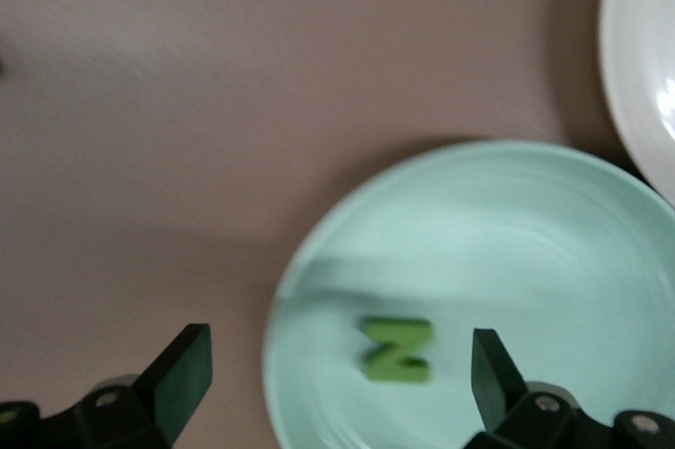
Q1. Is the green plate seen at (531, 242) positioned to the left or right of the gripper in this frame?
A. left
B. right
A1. B

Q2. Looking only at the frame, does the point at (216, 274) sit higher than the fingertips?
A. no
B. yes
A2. B

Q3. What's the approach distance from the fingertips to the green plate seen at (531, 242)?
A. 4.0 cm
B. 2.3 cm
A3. A

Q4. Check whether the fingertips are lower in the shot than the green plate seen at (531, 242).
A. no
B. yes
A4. B

